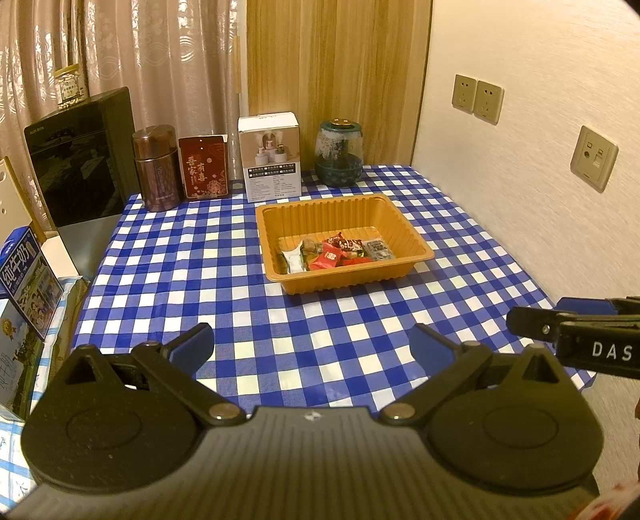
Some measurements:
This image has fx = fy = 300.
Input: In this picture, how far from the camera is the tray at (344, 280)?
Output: 473 mm
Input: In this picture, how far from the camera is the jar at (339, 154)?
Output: 698 mm
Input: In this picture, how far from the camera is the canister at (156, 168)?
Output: 596 mm
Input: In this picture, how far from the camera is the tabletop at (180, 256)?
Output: 536 mm
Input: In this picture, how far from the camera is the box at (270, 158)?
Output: 642 mm
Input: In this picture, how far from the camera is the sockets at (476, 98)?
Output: 562 mm
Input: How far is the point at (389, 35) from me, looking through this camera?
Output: 625 mm
